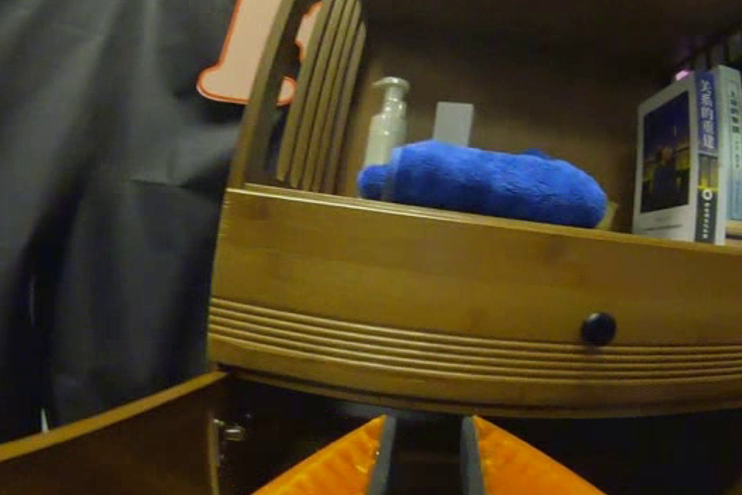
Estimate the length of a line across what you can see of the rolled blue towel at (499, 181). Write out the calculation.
Actual size ≈ 17.8 cm
Edge pixels: (370, 164), (605, 195)
Apparent size = √((605 - 370)² + (195 - 164)²) = 237 px
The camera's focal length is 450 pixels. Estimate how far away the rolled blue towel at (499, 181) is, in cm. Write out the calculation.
Depth = focal length × actual size / apparent size = 450 × 17.8 / 237 = 33.8 cm
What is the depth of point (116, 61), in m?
0.58
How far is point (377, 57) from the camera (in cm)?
70.5
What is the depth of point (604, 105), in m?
0.66
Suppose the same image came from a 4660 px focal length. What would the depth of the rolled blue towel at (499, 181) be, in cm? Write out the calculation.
Depth = focal length × actual size / apparent size = 4660 × 17.8 / 237 = 350.0 cm
